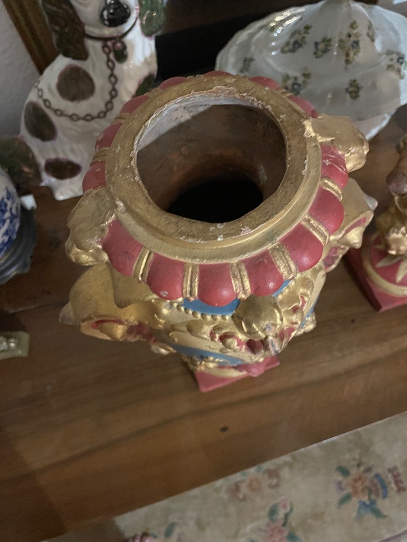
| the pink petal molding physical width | 15.8 cm |
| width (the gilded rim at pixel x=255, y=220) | 13.8 cm |
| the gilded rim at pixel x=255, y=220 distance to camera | 39.9 cm |
